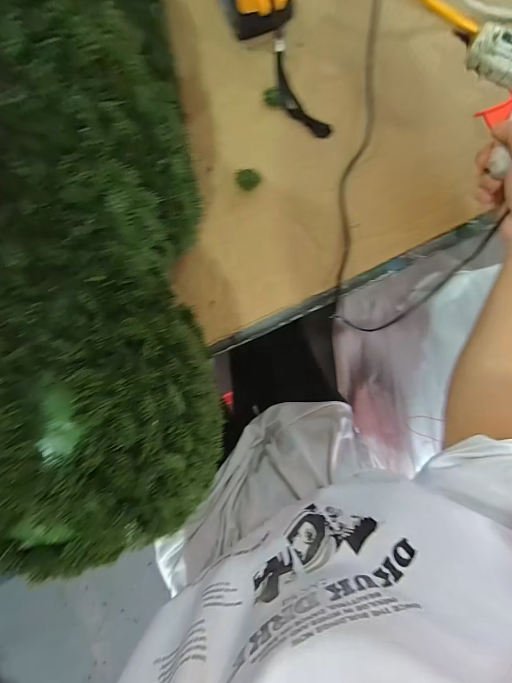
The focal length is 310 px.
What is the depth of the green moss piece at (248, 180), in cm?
35.1
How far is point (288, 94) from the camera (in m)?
0.339
